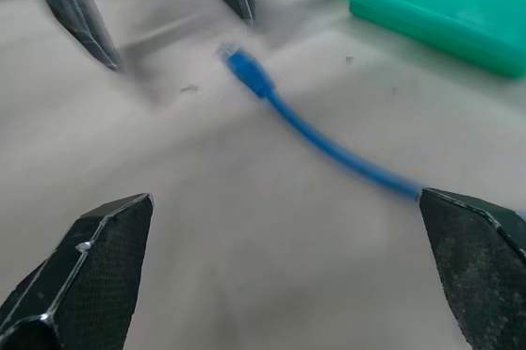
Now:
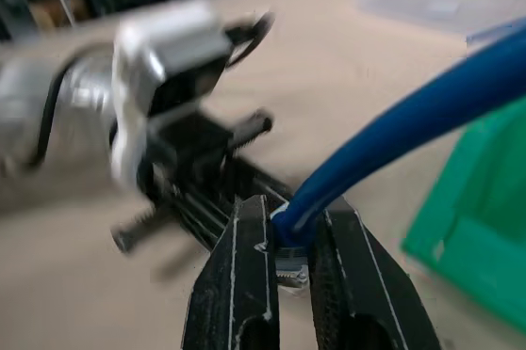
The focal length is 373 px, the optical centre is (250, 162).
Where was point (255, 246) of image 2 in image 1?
on the gripper
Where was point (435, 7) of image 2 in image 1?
out of view
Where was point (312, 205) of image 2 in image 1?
on the gripper
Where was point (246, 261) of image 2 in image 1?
on the gripper
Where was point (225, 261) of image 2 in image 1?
on the gripper
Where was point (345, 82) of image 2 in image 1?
out of view
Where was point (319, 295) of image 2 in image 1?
on the gripper
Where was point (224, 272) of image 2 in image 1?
on the gripper
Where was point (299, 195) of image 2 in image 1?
on the gripper
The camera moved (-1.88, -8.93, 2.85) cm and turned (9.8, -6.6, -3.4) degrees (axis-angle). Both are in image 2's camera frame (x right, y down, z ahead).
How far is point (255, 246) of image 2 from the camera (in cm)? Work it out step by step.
In image 1: it moves with the camera, so can't triangulate
Depth ≈ 7.1 cm
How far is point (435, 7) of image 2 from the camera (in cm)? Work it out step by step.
In image 1: out of view, so can't triangulate
Depth ≈ 39.4 cm
